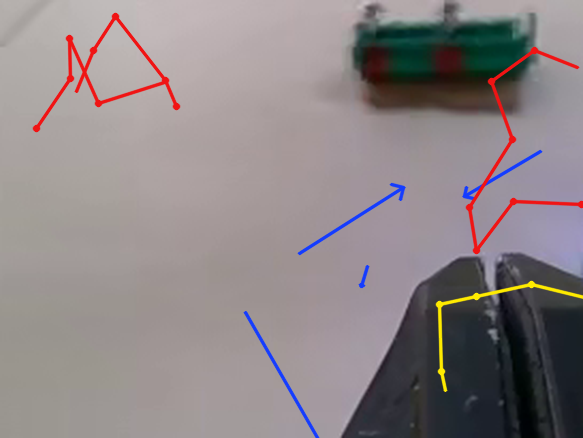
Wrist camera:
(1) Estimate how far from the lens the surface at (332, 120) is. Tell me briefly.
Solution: Somewhere near 224 millimetres.
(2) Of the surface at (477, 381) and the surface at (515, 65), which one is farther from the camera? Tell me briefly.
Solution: The surface at (515, 65) is the farther one.
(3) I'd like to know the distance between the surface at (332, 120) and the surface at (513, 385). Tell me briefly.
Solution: Straight line: 161 millimetres.
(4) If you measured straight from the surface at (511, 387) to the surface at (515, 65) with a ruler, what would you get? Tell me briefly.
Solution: My estimate is 157 millimetres.
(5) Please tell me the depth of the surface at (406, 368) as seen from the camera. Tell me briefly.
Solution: Close to 72 millimetres.
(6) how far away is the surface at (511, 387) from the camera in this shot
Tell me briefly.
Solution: The surface at (511, 387) sits about 68 millimetres away.
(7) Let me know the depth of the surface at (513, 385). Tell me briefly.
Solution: It's about 68 millimetres away.
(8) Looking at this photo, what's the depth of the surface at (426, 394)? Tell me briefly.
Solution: Roughly 67 millimetres.
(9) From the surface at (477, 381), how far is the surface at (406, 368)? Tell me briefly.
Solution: I get 7 millimetres.
